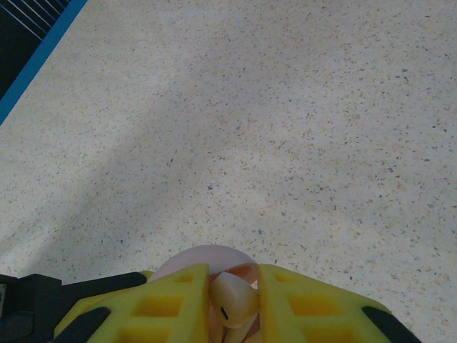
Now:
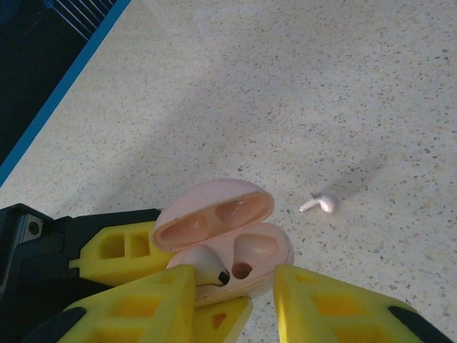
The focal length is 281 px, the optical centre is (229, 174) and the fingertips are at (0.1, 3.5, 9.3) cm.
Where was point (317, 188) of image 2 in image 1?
[287, 207]
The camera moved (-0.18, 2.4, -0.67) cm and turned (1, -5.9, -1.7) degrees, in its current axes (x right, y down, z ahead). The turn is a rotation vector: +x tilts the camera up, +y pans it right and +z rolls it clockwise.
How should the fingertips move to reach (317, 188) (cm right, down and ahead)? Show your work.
In image 1: (287, 207)
Lens distortion: small
With the camera's turn undone = (287, 207) rotated by (-1, 5.9, 1.7) degrees = (317, 215)
Shift in y = 215 − 188 = 27 px
Pixels from centre = 215 − 174 = 41 px
Depth = (focal length × move down − pixels from centre × move ahead) / shift = (281 × 2.4 − 41 × (-0.67)) / 27 = (674.4 − (-27.47)) / 27 = 701.87 / 27 = 26.0 cm
Right of the camera = (x − centre x) × depth / focal length = (317 − 229) × 26.0 / 281 = 8.1 cm
Down from the camera = (y − centre y) × depth / focal length = (188 − 174) × 26.0 / 281 = 1.3 cm
From the fingertips = (right, down, depth) − fingertips = (8.1, 1.3, 26.0) − (0.1, 3.5, 9.3) = (8.0, -2.2, 16.7) cm
Would the fingertips close on that exact spot? no
